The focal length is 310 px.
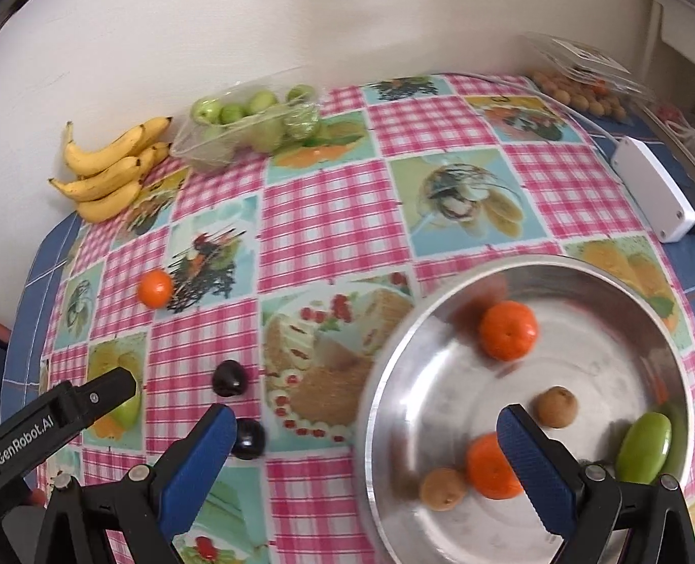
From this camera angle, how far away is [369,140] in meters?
0.307

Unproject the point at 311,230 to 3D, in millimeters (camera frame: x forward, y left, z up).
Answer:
(263, 31, 44)

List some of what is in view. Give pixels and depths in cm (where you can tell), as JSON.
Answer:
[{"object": "green fruit", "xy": [644, 449]}, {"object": "white box", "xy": [652, 195]}, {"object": "steel bowl", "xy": [594, 283], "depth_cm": 16.1}]

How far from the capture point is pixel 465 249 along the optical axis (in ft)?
0.730

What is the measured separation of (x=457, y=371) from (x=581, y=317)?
10.0cm

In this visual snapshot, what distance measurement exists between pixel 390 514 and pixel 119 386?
162mm

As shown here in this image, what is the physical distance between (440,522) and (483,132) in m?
0.352

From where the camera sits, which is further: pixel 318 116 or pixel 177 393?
pixel 318 116

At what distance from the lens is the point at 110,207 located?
0.366 m

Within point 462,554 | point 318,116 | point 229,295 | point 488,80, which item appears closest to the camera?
point 462,554

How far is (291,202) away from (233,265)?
0.079m

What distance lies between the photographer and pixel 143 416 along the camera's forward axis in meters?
0.213

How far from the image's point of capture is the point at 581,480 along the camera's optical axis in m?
0.052

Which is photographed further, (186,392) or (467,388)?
(186,392)

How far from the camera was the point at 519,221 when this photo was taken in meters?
0.227

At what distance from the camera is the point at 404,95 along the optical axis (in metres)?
0.352

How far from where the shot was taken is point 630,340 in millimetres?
148

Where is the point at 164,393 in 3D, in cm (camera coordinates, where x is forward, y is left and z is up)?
(22.0, 15.8, -9.0)
